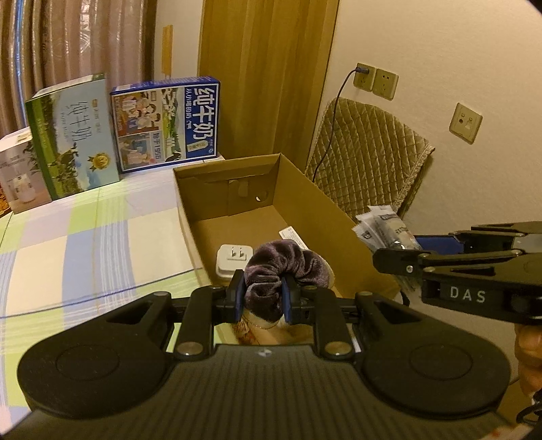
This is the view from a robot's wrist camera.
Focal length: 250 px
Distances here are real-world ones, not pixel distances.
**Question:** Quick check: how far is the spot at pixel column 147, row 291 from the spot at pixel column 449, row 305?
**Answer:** Roughly 39.5 centimetres.

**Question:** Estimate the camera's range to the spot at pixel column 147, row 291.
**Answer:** Depth: 36.2 centimetres.

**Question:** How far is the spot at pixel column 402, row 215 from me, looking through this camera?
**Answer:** Around 75.7 centimetres.

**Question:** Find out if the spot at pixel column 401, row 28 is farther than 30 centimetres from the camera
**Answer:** yes

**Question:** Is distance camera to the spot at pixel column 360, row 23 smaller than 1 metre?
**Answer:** yes

